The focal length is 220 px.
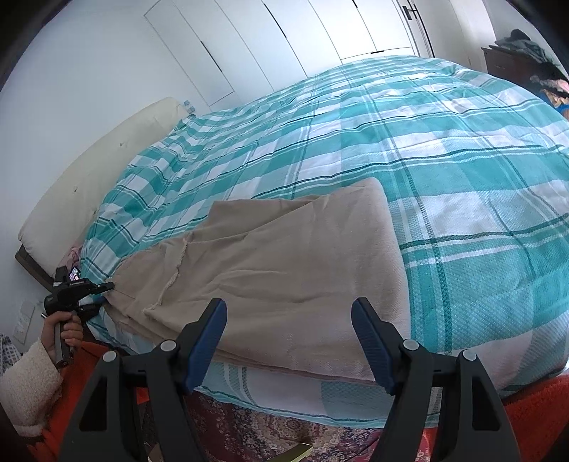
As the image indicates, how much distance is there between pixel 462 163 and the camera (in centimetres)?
21.3

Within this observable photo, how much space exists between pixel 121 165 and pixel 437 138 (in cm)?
143.7

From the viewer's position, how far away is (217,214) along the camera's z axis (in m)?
0.379

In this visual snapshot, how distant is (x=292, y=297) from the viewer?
0.586 ft

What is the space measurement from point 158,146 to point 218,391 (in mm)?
1163

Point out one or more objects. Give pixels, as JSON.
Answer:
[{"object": "cream headboard", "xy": [92, 171]}, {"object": "patterned rug", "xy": [285, 434]}]

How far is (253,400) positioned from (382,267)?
0.182 metres

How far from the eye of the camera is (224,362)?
189 millimetres

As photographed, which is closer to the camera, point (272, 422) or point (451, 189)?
point (451, 189)

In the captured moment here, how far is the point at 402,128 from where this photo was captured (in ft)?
1.080

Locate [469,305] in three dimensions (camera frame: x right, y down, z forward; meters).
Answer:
(0.128, 0.043, 0.111)

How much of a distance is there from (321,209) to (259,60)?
91.75 inches

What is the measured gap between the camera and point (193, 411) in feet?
2.003

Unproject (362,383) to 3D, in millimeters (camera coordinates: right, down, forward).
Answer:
(54, 100, 128)

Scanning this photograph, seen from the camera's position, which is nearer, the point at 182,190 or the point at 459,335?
the point at 459,335

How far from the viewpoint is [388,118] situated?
373 mm

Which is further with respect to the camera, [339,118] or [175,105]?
[175,105]

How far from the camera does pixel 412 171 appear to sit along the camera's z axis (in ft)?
0.818
